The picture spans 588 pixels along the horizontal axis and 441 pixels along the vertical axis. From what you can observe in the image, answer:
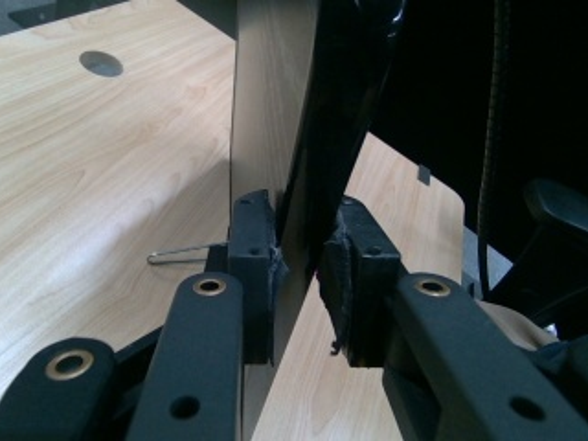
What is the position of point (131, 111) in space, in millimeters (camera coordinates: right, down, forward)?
(-180, -121, 425)

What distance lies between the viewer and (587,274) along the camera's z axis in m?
0.54

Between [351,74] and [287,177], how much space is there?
2.6 cm

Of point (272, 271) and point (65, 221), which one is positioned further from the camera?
point (65, 221)

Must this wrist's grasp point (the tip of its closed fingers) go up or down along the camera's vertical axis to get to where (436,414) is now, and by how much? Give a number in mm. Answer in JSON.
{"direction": "down", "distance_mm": 30}

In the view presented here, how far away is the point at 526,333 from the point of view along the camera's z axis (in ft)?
1.78

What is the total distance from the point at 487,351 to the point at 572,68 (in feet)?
2.78

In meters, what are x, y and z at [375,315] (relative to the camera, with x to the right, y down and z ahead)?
(0.017, 0.020, 0.085)

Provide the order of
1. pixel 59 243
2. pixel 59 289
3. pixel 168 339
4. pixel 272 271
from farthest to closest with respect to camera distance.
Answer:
pixel 59 243 → pixel 59 289 → pixel 272 271 → pixel 168 339

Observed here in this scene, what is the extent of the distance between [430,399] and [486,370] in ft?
0.06

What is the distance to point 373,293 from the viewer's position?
0.08 meters

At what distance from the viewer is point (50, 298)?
268mm

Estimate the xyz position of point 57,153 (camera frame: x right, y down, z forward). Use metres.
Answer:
(-0.216, -0.062, 0.345)

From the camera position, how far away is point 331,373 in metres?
0.35

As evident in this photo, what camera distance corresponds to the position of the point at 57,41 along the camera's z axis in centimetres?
43.7

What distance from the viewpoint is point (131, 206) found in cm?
34.9

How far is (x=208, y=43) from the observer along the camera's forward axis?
0.59 m

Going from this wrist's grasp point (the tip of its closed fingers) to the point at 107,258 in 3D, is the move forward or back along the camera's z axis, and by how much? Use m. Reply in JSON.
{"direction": "forward", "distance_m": 0.196}

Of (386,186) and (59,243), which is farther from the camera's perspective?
(386,186)

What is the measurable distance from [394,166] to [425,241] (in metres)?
0.14

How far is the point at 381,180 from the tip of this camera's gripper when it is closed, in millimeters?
489

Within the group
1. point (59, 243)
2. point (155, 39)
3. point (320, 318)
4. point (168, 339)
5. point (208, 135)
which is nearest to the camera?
point (168, 339)

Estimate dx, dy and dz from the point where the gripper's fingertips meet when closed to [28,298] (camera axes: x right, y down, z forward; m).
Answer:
(-0.184, 0.053, 0.149)

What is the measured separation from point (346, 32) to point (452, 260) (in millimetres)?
522

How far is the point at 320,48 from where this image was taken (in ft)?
0.23

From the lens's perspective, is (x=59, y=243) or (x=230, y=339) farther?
(x=59, y=243)

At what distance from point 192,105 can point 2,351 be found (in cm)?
33.9
